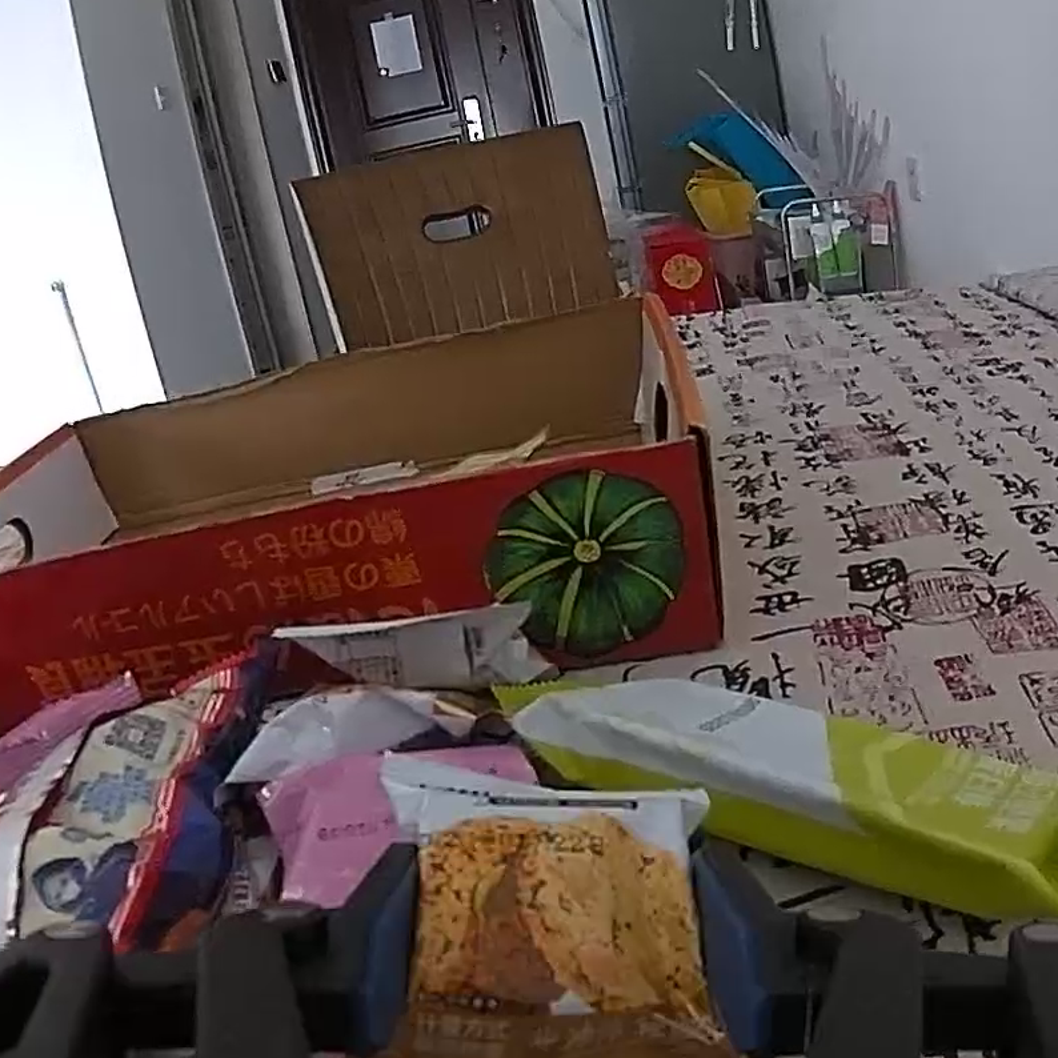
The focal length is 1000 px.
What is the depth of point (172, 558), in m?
0.284
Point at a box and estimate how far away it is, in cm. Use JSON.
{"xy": [251, 523], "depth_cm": 27.9}
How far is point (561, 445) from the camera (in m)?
0.493
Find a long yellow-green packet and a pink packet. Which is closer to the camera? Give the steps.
Long yellow-green packet: pixel (917, 817), depth ~ 17.9 cm
Pink packet: pixel (332, 824), depth ~ 21.4 cm
Comparison: 17.9 < 21.4
Closer to the camera: long yellow-green packet
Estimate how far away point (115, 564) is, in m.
0.285
